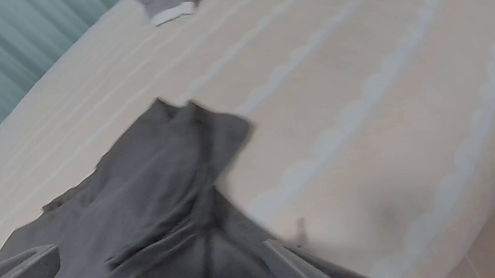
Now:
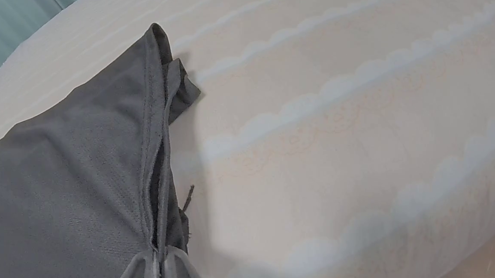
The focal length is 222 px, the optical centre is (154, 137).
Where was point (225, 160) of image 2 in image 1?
[314, 184]
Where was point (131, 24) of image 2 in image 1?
[129, 78]
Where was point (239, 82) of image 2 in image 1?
[285, 108]
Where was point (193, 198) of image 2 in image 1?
[300, 231]
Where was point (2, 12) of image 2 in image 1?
out of view
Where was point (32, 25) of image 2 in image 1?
[9, 102]
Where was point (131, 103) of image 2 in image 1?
[188, 157]
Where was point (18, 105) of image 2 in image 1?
[25, 186]
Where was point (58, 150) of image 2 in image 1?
[116, 229]
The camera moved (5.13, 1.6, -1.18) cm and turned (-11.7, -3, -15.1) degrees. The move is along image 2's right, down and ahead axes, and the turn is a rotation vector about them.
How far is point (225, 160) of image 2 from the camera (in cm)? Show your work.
Same point in image 1: (314, 184)
Lens distortion: too large to triangulate
Depth by eye ≈ 12.6 cm
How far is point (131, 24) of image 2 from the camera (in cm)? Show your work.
Same point in image 1: (129, 78)
Lens distortion: too large to triangulate
Depth by eye ≈ 34.7 cm
